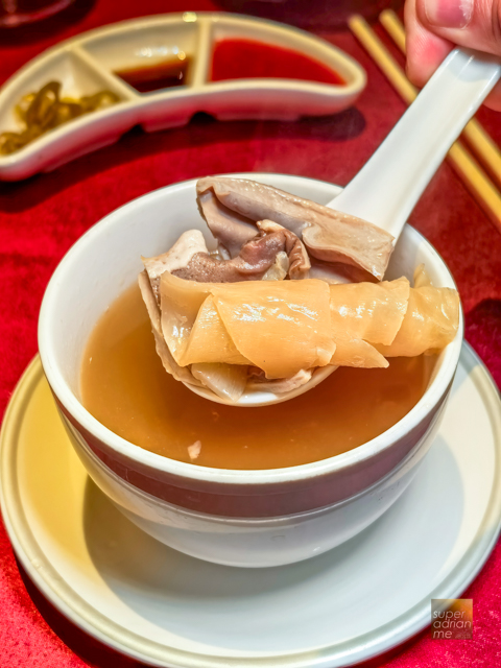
Tell me how wide the white ceramic bowl is. (Unit: inches)
Answer:
3.9 inches.
What's the actual width across the food on spoon at (278,294) in inches?
Answer:
2.1 inches.
What length does the food on spoon at (278,294) have in inches?
Answer:
3.4 inches.
